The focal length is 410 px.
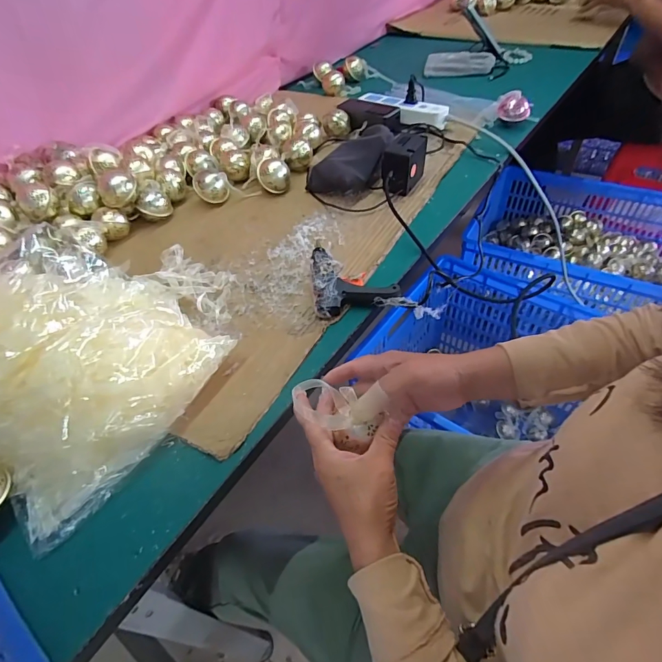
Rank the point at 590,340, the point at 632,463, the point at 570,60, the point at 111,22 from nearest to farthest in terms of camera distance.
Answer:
the point at 632,463
the point at 590,340
the point at 111,22
the point at 570,60

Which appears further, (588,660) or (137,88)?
(137,88)

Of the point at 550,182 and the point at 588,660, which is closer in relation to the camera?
the point at 588,660

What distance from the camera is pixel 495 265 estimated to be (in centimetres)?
124.2

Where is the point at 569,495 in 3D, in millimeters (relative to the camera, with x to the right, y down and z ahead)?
(145, 100, 246)

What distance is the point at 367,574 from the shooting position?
0.976ft

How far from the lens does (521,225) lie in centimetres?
160.2

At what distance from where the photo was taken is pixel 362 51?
1.43 metres

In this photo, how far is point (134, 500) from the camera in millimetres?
389

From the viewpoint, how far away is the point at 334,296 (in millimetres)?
518

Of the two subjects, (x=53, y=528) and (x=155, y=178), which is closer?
(x=53, y=528)

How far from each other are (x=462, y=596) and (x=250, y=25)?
1189mm

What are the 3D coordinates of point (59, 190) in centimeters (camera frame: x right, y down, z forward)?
(-46.0, -23.7, 68.7)

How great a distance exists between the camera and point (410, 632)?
279 millimetres

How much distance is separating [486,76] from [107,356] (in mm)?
1252

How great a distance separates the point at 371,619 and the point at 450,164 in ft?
2.51

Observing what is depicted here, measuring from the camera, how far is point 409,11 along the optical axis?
65.75 inches

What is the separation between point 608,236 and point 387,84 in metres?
1.03

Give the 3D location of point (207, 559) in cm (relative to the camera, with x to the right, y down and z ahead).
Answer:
(-20.7, 38.4, 68.2)

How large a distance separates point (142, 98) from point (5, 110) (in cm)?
27.2

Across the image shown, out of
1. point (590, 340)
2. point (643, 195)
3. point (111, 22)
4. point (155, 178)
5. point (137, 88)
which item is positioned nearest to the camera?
point (590, 340)

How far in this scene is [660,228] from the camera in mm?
1557

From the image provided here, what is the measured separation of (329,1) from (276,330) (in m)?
1.18
